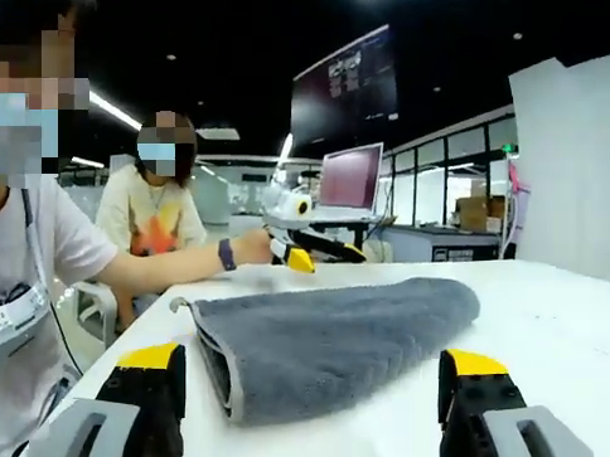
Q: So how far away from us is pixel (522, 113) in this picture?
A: The camera is separated from pixel (522, 113) by 184 cm.
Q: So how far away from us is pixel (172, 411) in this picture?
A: The camera is separated from pixel (172, 411) by 7 cm.
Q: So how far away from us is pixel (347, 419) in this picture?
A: The camera is separated from pixel (347, 419) by 16 cm.
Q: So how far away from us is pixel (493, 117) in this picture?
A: The camera is separated from pixel (493, 117) by 275 cm.
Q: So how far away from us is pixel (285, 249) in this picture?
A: The camera is separated from pixel (285, 249) by 48 cm.
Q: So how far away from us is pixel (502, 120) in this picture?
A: The camera is separated from pixel (502, 120) by 269 cm.
